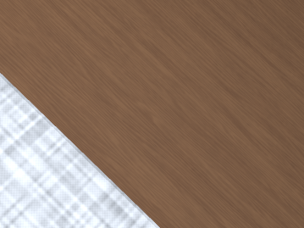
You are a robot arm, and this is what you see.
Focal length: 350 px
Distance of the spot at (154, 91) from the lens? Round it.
Estimated at 102 centimetres.
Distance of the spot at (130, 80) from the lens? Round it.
Estimated at 101 centimetres.
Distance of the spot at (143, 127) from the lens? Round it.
Estimated at 97 centimetres.
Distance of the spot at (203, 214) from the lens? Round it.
Estimated at 93 centimetres.
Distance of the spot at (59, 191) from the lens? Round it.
Estimated at 20 centimetres.
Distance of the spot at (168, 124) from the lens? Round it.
Estimated at 99 centimetres.
